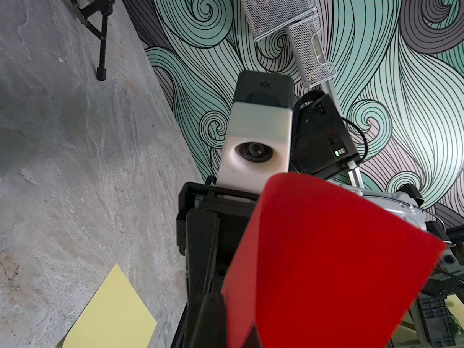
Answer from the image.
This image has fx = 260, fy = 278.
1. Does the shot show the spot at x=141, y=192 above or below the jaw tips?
above
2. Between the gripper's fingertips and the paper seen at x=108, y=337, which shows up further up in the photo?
the gripper's fingertips
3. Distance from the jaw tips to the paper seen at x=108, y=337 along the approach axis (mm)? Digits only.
135
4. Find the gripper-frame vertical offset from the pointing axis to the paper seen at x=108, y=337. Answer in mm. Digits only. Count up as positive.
-250
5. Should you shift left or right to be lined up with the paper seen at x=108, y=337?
left
